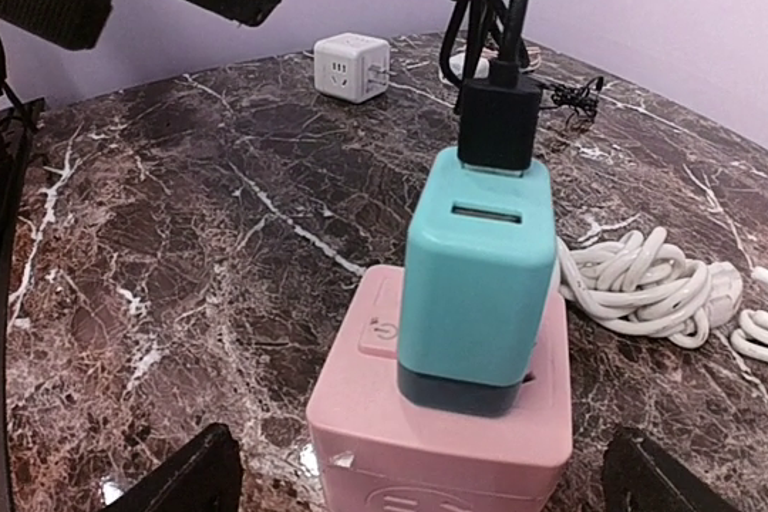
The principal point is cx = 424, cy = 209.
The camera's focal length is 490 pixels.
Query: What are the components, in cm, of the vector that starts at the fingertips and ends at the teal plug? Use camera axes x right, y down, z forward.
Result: (0.9, -4.8, -1.3)
